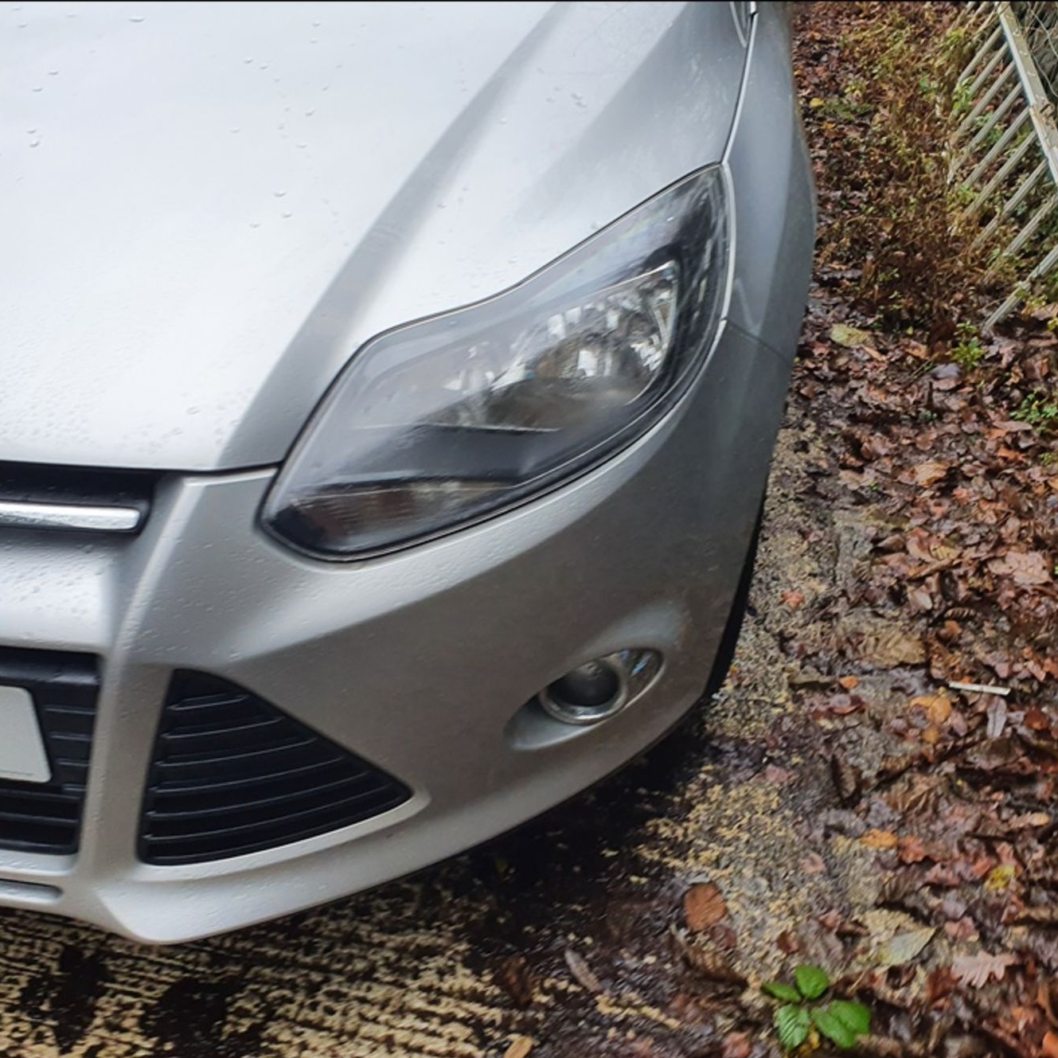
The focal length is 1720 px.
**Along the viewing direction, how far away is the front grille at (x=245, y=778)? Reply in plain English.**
Close to 142 centimeters.

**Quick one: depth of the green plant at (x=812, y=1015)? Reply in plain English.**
Close to 162 centimeters.

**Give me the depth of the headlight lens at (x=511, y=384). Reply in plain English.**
138 centimeters or so.

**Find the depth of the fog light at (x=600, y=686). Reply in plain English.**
The depth is 151 centimeters.

